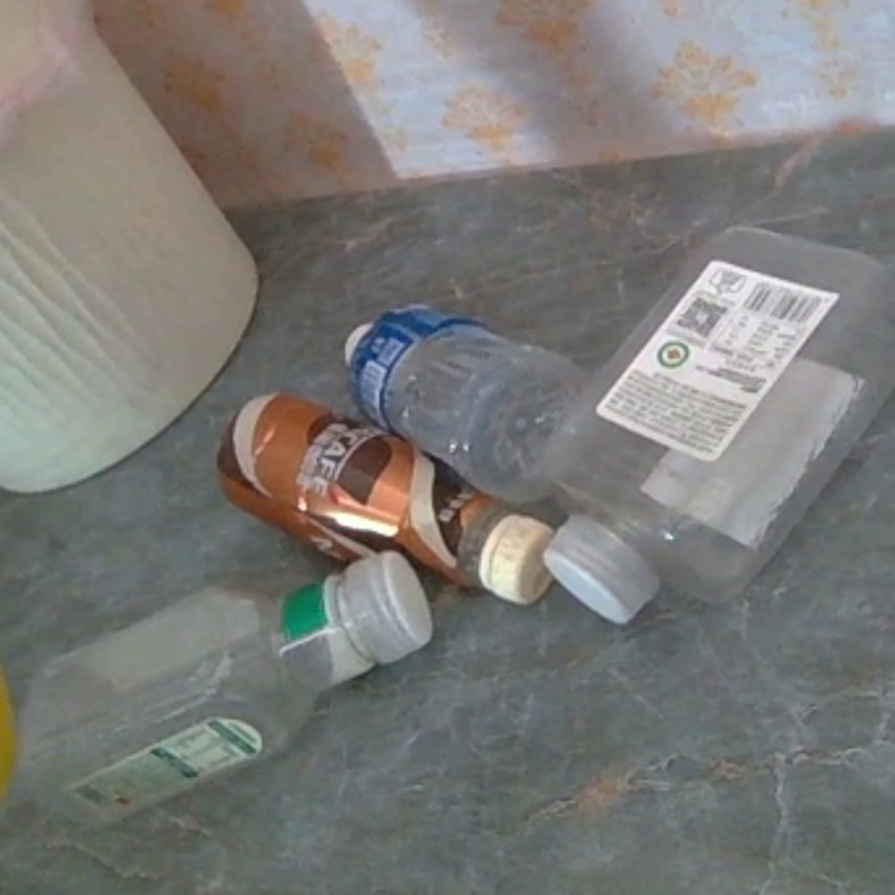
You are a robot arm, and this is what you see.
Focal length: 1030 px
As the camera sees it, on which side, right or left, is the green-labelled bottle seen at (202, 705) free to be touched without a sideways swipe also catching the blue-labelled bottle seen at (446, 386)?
left
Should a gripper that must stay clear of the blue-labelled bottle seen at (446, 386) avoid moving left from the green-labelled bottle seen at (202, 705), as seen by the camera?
no
